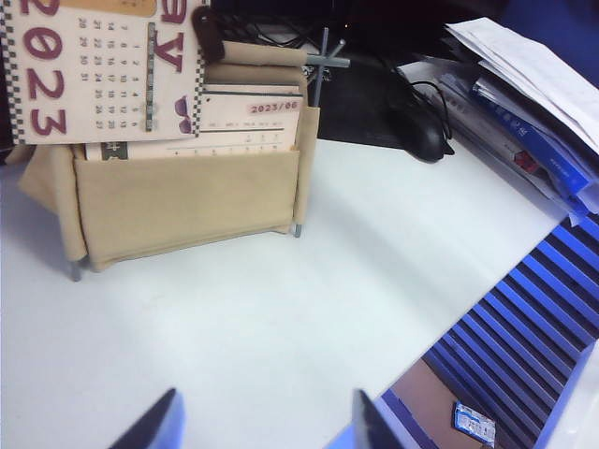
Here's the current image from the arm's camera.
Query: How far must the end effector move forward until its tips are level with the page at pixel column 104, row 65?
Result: about 19.3 centimeters
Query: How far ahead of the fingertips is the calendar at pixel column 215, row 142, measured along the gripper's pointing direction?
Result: about 24.9 centimeters
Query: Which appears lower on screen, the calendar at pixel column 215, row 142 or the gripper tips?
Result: the gripper tips
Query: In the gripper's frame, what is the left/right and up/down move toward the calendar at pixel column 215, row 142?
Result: 6.3 centimeters left and 2.2 centimeters down
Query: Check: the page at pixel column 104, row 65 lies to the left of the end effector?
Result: yes
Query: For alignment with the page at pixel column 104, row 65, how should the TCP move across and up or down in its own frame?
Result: 10.9 centimeters left and 4.1 centimeters up
